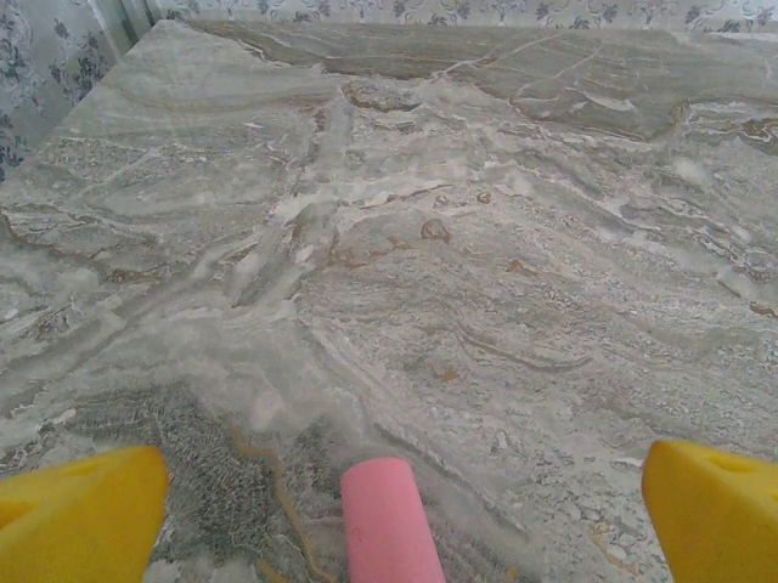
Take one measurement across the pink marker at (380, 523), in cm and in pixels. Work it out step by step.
Physical span ≈ 2.2 cm
Opposite edges: (346, 527), (426, 518)
Span in the image = √((426 − 346)² + (527 − 518)²) = 81 px
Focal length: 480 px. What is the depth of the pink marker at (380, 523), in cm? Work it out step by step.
Distance from the camera = focal length × physical span ÷ span in the image = 480 × 2.2 ÷ 81 = 13.0 cm
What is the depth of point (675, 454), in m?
0.083
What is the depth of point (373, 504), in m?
0.130
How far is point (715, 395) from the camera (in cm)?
16.9
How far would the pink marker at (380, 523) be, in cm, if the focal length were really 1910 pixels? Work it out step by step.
Distance from the camera = focal length × physical span ÷ span in the image = 1910 × 2.2 ÷ 81 = 51.9 cm
